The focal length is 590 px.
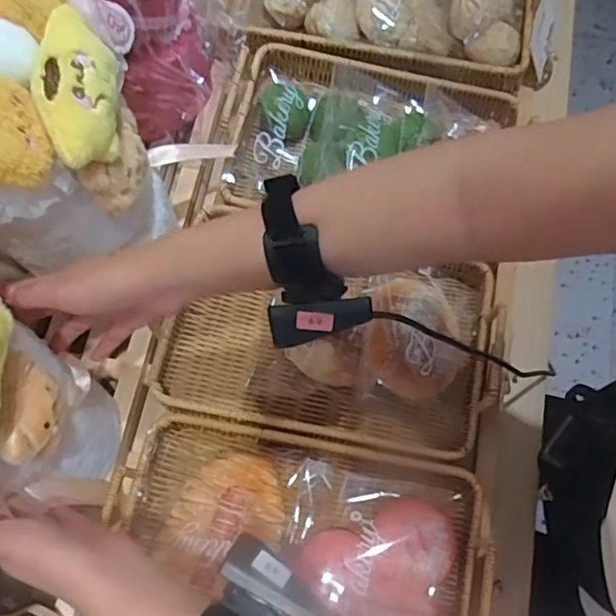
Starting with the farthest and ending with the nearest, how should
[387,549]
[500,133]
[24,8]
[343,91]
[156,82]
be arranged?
[343,91]
[156,82]
[387,549]
[24,8]
[500,133]

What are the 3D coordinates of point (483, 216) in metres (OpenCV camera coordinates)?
(0.097, -0.049, 0.318)

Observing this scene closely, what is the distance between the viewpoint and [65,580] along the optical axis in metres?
0.335

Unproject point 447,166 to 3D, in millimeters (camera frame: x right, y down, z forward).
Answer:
(79, -77, 328)

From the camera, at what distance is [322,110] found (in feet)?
2.077

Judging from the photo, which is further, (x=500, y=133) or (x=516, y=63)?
(x=516, y=63)

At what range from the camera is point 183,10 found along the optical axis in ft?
2.036

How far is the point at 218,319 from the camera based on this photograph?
0.581 meters

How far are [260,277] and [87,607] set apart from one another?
0.724 ft

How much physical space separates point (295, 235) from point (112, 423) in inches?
11.17

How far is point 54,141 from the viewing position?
0.400 m

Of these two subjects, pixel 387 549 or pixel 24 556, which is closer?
pixel 24 556

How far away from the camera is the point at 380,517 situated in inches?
19.09

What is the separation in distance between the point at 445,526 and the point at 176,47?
51.8cm

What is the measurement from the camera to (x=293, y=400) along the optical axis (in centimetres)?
54.7

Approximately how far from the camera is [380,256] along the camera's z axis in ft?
1.174

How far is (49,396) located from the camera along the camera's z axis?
40.8 centimetres

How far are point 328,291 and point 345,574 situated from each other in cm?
23.7

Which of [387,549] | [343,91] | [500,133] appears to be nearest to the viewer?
[500,133]

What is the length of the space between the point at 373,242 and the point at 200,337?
27.6cm

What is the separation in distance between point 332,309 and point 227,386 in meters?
0.207

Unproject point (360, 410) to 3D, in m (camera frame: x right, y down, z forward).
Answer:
(0.052, 0.098, 0.544)
